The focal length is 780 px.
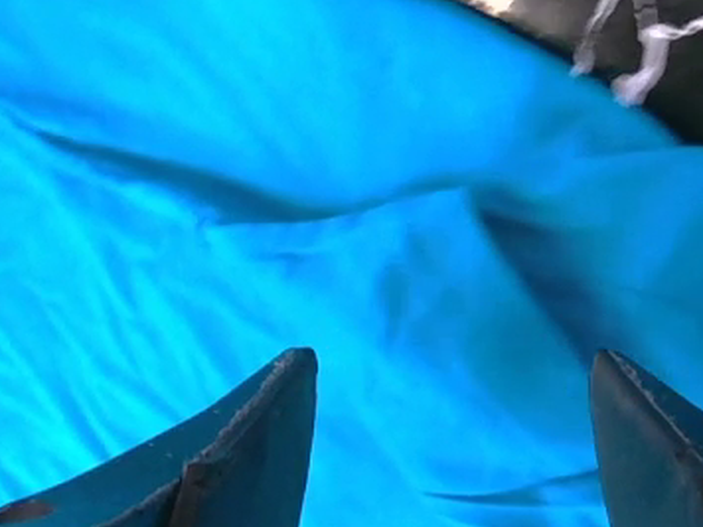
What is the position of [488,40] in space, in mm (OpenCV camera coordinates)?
(28, -46, 158)

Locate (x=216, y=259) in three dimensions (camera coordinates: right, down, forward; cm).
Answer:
(-3.7, -0.1, 22.5)

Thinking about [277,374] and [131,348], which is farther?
[131,348]

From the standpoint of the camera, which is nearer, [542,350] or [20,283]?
[542,350]

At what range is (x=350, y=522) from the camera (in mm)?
224

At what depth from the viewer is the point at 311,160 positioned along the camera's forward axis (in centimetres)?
19.4

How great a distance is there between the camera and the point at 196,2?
0.655 feet

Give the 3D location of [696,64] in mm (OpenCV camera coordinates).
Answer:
(66, -39, 141)

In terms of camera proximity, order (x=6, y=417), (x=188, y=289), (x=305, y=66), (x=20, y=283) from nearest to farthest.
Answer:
(x=305, y=66) < (x=188, y=289) < (x=20, y=283) < (x=6, y=417)

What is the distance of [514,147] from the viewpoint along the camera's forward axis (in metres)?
0.160

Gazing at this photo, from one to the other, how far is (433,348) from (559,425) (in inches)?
1.33

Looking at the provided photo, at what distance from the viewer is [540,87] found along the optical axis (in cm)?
15.4

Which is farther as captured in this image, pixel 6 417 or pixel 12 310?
pixel 6 417

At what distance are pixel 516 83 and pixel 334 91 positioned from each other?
46 mm

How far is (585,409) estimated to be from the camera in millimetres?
163

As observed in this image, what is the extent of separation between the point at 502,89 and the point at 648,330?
59 mm

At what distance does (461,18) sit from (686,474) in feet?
0.358

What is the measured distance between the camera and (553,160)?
15.4 centimetres

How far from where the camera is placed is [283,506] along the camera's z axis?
0.407 ft

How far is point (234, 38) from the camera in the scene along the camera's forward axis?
0.196 m

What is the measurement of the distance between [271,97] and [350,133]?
0.079ft

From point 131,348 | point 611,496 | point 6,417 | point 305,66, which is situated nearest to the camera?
point 611,496
